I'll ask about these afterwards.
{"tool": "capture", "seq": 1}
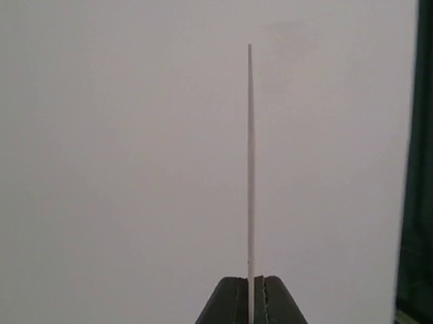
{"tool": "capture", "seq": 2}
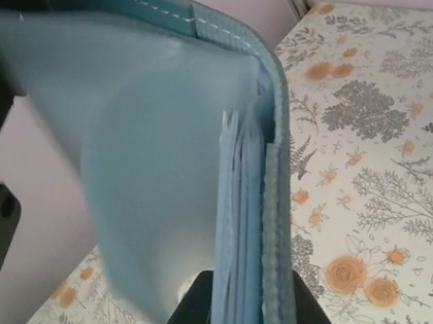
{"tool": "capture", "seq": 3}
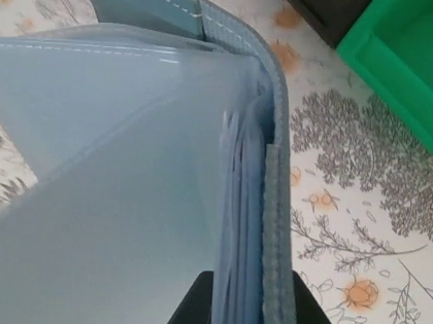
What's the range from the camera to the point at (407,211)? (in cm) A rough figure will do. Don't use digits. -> thirty centimetres
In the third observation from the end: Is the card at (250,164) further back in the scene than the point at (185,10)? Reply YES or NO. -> YES
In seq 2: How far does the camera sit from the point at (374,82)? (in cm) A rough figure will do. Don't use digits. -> fifty-eight centimetres
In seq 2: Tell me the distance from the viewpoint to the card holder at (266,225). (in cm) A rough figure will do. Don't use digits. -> seven centimetres
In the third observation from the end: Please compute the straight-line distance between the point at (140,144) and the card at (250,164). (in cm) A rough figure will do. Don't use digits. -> fifteen centimetres
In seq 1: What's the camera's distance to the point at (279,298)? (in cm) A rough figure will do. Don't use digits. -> eight centimetres
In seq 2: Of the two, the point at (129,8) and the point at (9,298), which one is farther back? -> the point at (9,298)
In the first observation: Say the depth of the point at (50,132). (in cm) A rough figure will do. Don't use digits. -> fifty-one centimetres
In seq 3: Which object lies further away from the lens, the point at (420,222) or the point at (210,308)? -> the point at (420,222)
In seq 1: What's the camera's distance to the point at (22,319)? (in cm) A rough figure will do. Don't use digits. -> fifty-five centimetres
